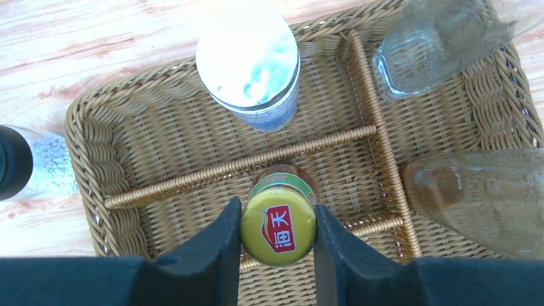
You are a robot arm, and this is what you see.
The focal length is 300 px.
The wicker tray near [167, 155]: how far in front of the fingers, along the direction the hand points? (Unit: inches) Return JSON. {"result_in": 5.2}
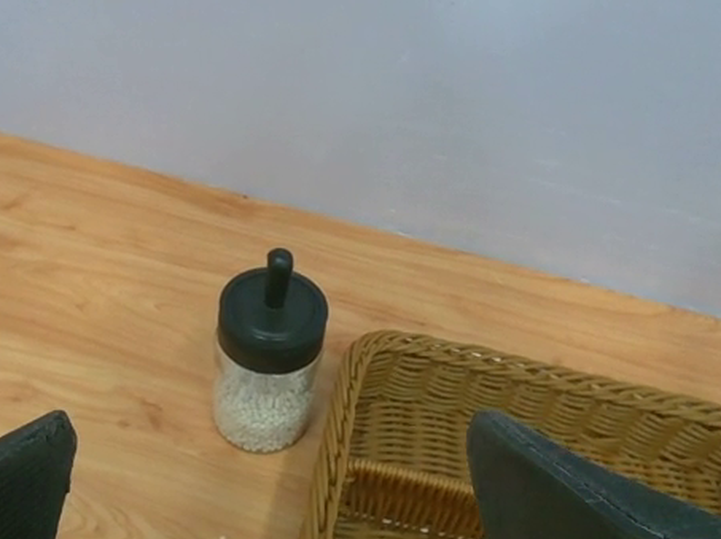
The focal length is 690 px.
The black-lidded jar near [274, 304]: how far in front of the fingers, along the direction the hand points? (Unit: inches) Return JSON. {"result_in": 6.8}
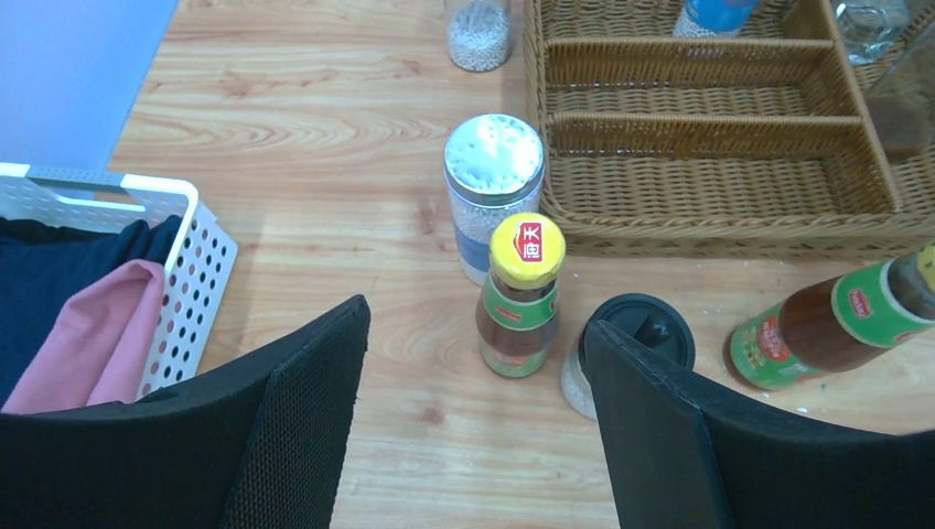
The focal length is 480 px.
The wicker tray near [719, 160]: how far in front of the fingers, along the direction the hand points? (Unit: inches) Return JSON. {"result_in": 10.8}
